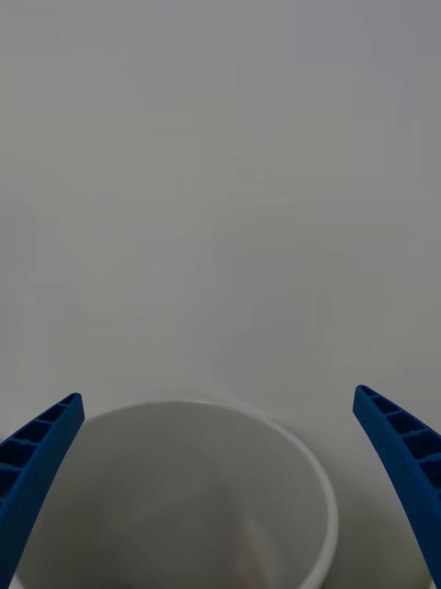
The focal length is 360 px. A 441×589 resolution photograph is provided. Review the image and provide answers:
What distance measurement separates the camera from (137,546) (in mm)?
294

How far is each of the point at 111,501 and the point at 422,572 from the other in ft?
0.781

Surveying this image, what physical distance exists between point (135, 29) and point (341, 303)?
0.971ft

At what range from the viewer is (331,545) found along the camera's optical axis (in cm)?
19.5

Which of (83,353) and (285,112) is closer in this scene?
(285,112)

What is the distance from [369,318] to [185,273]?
16.0 cm

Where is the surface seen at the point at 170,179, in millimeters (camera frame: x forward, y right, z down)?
(321, -43, -103)

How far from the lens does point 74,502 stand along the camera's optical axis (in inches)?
10.45

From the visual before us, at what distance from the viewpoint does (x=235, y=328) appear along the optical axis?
30.9 centimetres

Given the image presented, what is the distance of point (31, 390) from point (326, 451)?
0.381 meters

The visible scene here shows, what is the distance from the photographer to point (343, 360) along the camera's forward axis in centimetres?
26.4

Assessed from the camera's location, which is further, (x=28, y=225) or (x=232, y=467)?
(x=28, y=225)

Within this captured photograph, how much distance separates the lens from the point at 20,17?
1.252ft

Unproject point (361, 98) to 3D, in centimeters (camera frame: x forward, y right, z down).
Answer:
(24.1, 9.6, -13.3)

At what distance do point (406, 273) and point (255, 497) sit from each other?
21.1 cm

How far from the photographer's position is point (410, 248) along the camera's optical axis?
23.8 centimetres

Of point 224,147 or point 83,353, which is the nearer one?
point 224,147

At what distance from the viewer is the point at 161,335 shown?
35.5 cm

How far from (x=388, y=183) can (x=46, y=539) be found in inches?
12.82

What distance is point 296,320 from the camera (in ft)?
0.915

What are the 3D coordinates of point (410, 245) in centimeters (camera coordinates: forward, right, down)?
(23.7, 12.7, -3.3)

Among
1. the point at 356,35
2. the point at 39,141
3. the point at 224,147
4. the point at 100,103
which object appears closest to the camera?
the point at 356,35

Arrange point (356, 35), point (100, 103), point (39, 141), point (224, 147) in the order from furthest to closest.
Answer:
point (39, 141) > point (100, 103) > point (224, 147) > point (356, 35)
